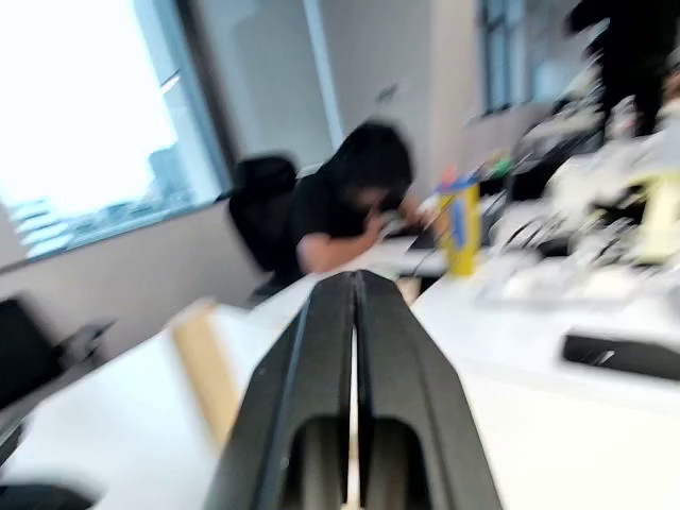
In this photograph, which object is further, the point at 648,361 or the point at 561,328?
the point at 561,328

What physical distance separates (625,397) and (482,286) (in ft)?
1.123

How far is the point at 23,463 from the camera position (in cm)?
48.7

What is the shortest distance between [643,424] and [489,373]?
16.2 cm

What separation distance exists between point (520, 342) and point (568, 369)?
79 mm

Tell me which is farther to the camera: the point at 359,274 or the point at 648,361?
the point at 648,361

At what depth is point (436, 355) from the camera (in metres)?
0.064

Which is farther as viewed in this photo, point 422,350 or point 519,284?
point 519,284

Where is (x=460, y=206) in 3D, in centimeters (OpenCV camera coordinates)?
(23.4, -12.7, 66.0)

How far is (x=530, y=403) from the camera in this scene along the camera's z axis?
38.6 cm

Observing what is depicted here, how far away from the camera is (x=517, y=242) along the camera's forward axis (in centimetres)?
84.3

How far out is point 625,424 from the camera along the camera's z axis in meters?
0.331

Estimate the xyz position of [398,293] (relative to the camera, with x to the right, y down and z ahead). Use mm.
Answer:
(13, 6, 79)

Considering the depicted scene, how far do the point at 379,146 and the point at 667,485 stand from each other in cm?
93.5

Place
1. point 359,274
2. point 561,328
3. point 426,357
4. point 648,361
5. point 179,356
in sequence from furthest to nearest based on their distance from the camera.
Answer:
1. point 561,328
2. point 648,361
3. point 179,356
4. point 359,274
5. point 426,357

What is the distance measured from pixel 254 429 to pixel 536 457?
0.375 metres

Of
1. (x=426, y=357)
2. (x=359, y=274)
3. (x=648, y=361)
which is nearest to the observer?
(x=426, y=357)

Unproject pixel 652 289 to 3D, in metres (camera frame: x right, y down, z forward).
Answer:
(0.506, 0.034, 0.530)

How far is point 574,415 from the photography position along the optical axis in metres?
0.356

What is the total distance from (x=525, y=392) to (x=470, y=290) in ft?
0.990

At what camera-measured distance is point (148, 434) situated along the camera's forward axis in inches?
19.48

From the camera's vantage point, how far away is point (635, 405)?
349 millimetres

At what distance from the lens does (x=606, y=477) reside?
0.289 m
